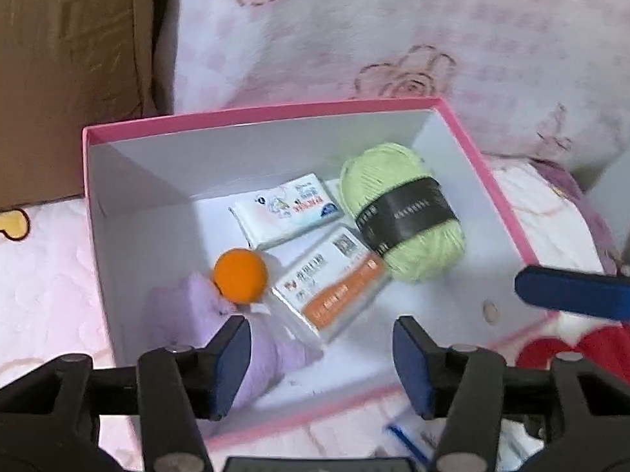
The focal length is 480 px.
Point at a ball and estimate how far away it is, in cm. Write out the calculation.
Pixel: (238, 275)
Edge pixels: (211, 277), (268, 277)
Span in the image = 268 - 211 = 57 px
Physical span ≈ 4.1 cm
Distance from the camera = focal length · physical span / span in the image = 480 · 4.1 / 57 = 34.5 cm
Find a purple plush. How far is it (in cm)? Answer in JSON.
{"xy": [196, 319], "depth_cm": 31.2}
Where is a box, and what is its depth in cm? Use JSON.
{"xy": [496, 203], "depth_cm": 35.4}
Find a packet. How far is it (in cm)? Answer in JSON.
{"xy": [405, 435], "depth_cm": 32.6}
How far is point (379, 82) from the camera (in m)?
0.389
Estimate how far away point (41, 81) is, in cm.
26.4
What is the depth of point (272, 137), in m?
0.358
